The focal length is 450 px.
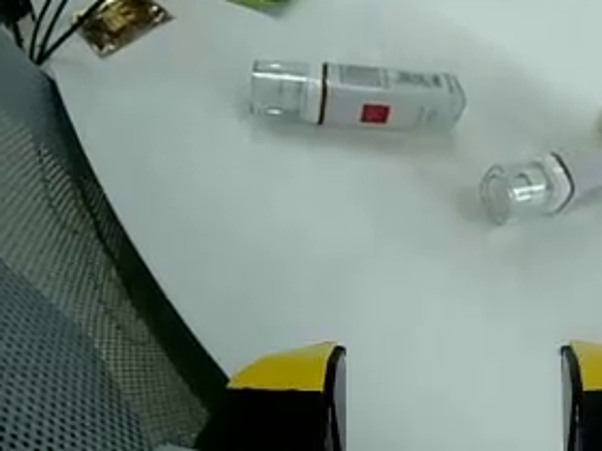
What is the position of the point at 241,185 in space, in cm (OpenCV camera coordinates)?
(-3.1, -1.9, 23.2)

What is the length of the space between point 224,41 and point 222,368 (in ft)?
0.68

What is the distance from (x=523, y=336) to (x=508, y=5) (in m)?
0.30

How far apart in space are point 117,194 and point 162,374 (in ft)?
0.30

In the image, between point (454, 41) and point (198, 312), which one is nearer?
point (198, 312)

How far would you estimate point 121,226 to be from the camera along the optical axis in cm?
21.8

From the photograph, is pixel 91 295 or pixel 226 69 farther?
pixel 226 69

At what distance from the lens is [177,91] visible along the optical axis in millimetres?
263

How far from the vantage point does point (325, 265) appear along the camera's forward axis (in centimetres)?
21.3

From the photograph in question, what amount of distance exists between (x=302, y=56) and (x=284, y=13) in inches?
1.99

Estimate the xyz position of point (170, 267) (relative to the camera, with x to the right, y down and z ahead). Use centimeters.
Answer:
(-6.2, 2.1, 20.8)

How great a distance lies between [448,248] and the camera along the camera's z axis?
0.22 meters

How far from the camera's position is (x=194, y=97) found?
0.855 ft

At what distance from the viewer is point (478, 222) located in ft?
0.74

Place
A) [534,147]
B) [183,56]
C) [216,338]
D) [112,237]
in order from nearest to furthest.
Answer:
1. [216,338]
2. [112,237]
3. [534,147]
4. [183,56]

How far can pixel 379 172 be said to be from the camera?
24.0 centimetres

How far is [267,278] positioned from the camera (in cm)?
20.9

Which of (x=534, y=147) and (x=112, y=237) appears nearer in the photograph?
(x=112, y=237)

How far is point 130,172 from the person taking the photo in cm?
23.2

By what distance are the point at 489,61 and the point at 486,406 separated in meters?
0.24

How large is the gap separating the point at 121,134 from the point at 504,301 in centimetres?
22.3

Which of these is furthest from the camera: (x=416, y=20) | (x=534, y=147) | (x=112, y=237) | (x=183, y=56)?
(x=416, y=20)

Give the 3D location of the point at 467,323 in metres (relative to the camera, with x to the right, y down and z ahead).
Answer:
(0.075, 0.047, 0.199)
